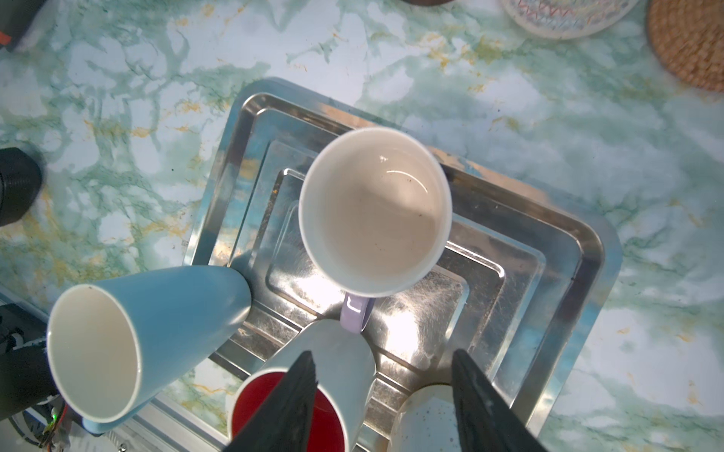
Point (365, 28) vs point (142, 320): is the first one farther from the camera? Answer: Yes.
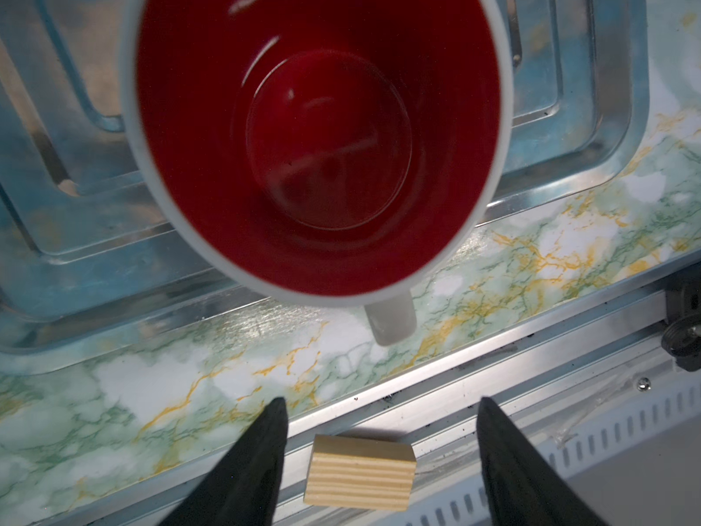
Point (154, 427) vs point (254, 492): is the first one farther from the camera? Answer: Yes.
